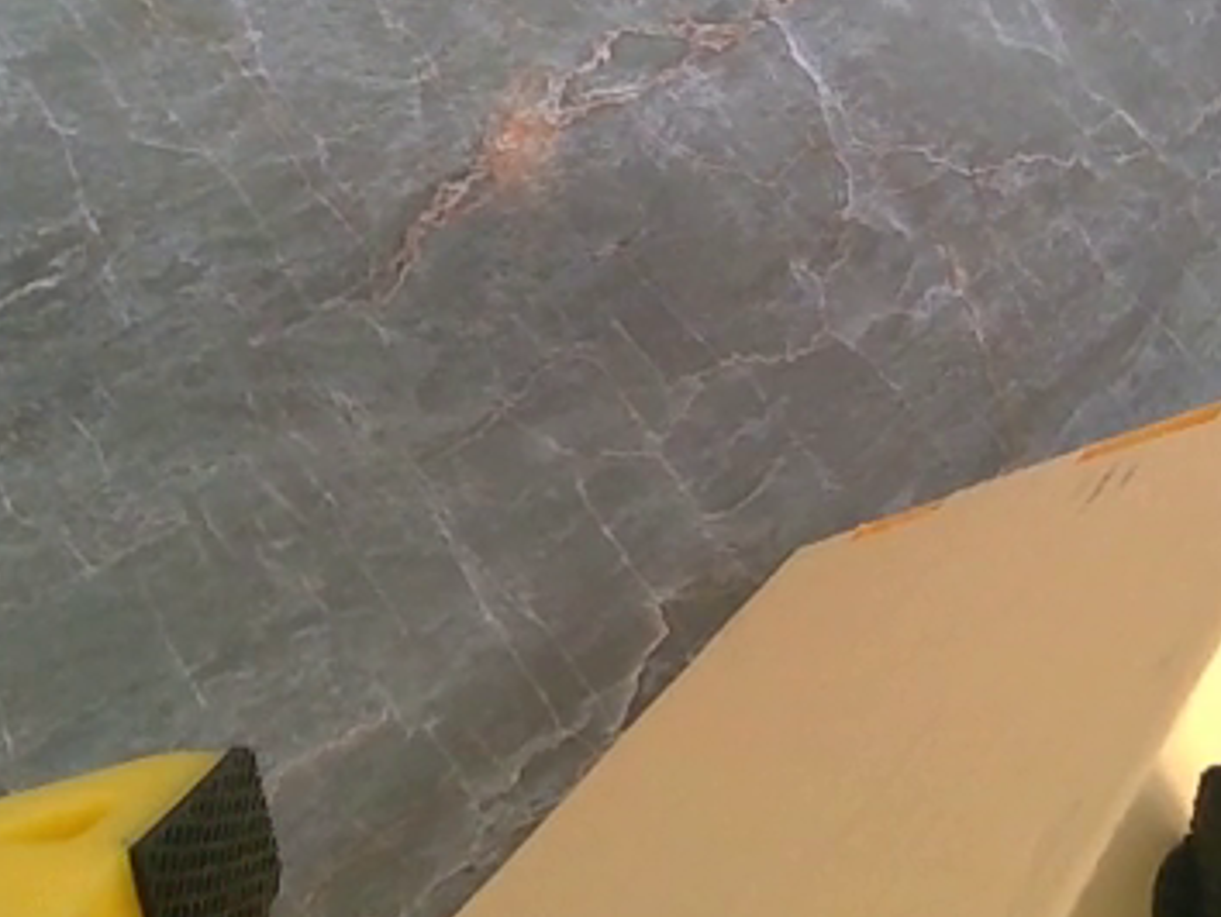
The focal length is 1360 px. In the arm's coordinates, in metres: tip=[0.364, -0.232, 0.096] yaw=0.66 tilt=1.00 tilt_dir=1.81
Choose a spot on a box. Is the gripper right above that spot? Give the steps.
Box: at (998, 801)
Spot straight below the gripper: (349, 864)
Error right in the picture: about 0.021 m
Error up in the picture: about 0.001 m
Picture right, in the arm's axes = (cos(yaw), sin(yaw)) = (cos(0.66), sin(0.66)) = (0.790, 0.613)
Picture up, in the arm's axes = (-sin(yaw), cos(yaw)) = (-0.613, 0.790)
Move = error right * picture right + error up * picture up = 0.021 * (0.790, 0.613) + 0.001 * (-0.613, 0.790) = (0.016, 0.014) m
Target = tip + move = (0.364, -0.232) + (0.016, 0.014) = (0.380, -0.218) m
Length of the move = sqrt(0.016^2 + 0.014^2) = 0.021 m
Lined up (within 0.02 m)? 0.021 >= 0.02, so no
